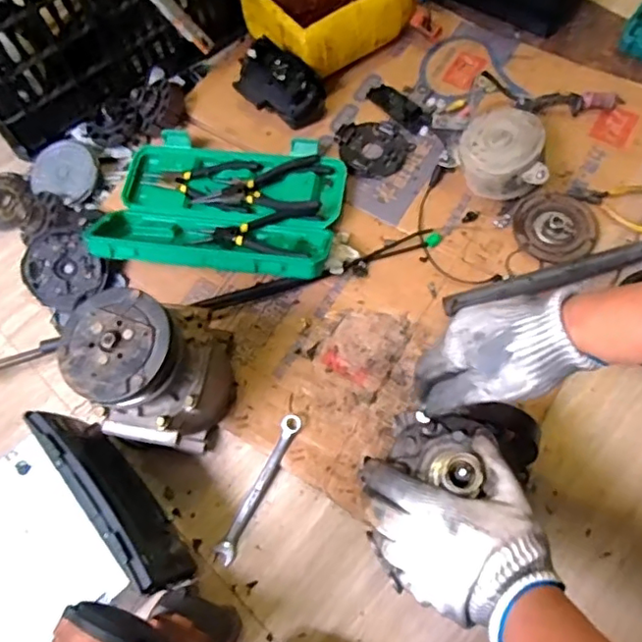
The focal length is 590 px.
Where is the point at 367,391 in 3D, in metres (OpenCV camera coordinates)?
(0.054, 0.082, 0.689)

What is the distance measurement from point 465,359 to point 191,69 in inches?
26.63

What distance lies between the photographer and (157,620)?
20.36 inches

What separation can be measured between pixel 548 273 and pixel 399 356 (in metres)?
0.203

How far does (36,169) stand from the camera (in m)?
0.821

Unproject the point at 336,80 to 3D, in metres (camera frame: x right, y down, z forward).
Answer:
(0.022, -0.355, 0.873)

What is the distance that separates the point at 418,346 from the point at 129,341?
336mm

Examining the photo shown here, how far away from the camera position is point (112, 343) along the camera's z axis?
20.38 inches

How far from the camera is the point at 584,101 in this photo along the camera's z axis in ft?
2.651

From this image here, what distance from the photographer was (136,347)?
51.5cm

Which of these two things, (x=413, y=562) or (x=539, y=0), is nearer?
(x=413, y=562)

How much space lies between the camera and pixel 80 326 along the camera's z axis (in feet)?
1.747

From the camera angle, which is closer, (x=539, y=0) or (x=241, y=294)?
(x=241, y=294)

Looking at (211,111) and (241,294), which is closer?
(241,294)

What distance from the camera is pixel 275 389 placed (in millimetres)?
688

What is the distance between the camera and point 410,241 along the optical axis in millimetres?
751

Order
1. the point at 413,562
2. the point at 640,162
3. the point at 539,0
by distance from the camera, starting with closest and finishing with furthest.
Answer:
the point at 413,562 < the point at 640,162 < the point at 539,0

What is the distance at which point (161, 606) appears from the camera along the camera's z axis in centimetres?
55.4

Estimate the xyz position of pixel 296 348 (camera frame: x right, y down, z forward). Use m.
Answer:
(-0.029, 0.034, 0.711)

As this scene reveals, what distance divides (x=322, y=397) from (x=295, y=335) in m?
0.084

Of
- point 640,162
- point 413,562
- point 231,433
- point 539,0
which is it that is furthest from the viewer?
point 539,0

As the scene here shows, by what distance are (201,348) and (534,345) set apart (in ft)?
1.035

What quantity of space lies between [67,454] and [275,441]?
0.215m
